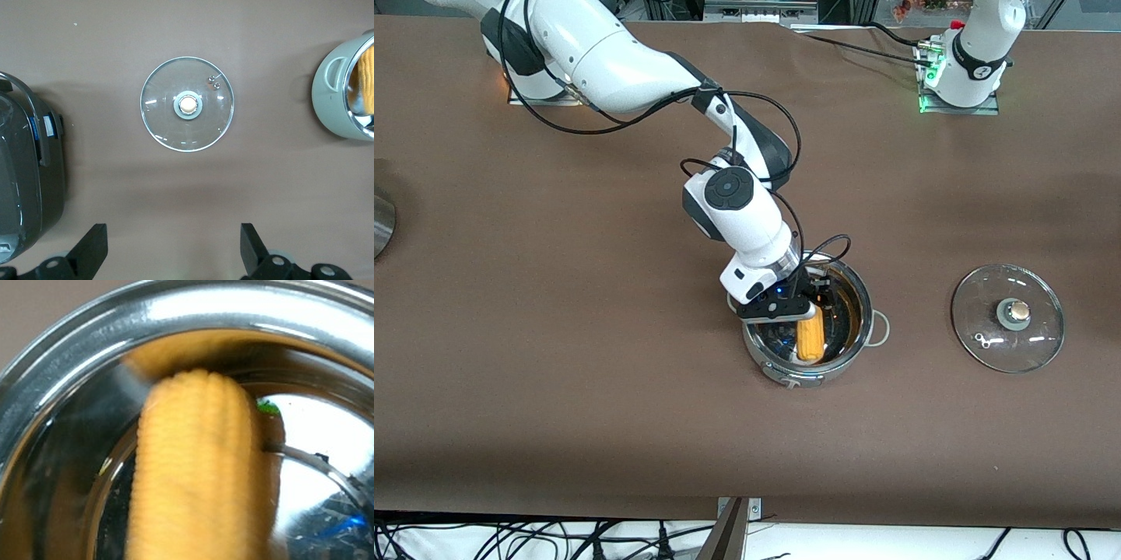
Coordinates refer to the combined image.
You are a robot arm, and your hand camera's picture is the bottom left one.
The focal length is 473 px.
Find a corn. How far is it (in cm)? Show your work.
Position in the image: (197, 525)
Endpoints: (124, 544), (272, 544)
Size in pixels = 272 - 124 = 148 px
Real size ≈ 6.2 cm
Depth = focal length · real size / size in pixels = 473 · 6.2 / 148 = 19.8 cm
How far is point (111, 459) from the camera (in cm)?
23.2
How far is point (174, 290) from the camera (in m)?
0.163
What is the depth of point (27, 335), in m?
0.370
